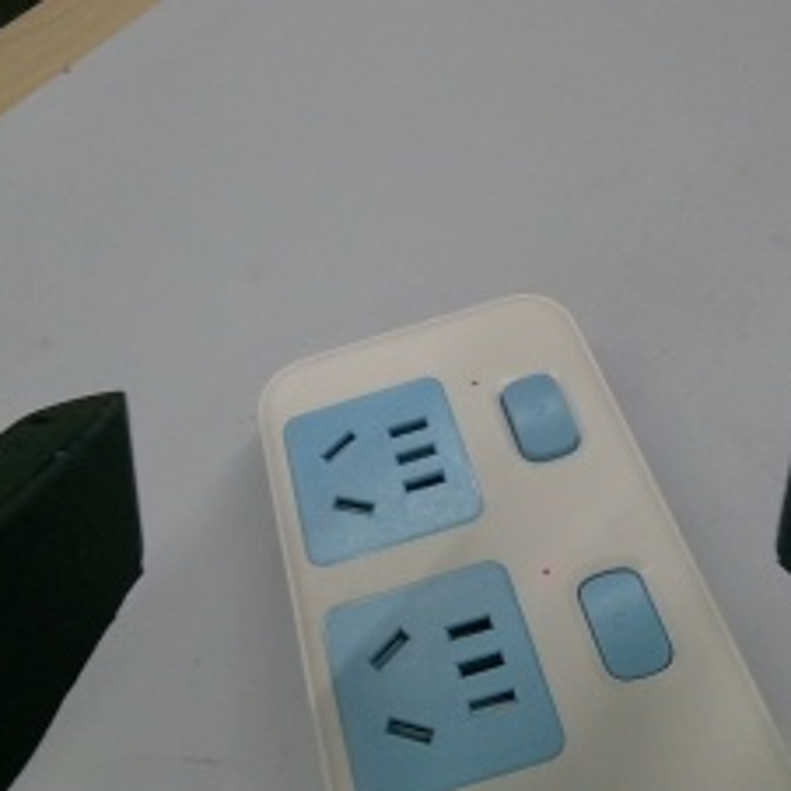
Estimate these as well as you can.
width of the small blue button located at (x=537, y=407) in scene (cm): 1.2
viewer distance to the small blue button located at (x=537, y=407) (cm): 15.0
